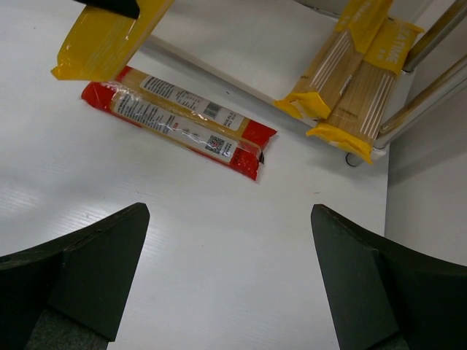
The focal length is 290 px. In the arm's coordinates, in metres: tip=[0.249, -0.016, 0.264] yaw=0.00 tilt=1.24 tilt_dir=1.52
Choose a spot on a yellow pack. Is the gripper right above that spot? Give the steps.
Yellow pack: pixel (103, 40)
Going straight down, the gripper lands at: (213, 254)
Error right in the picture ≈ -0.131 m
Error up in the picture ≈ 0.206 m
Picture right, in the arm's axes = (cos(yaw), sin(yaw)) = (cos(0.00), sin(0.00)) = (1.000, 0.000)
Picture up, in the arm's axes = (-sin(yaw), cos(yaw)) = (0.000, 1.000)
Move = error right × picture right + error up × picture up = -0.131 × (1.000, 0.000) + 0.206 × (0.000, 1.000) = (-0.131, 0.206) m
New position = tip + move = (0.249, -0.016) + (-0.131, 0.206) = (0.118, 0.190) m
Length of the move = √((-0.131)² + 0.206²) = 0.244 m
Lined up (within 0.02 m)? 0.244 ≥ 0.02, so no
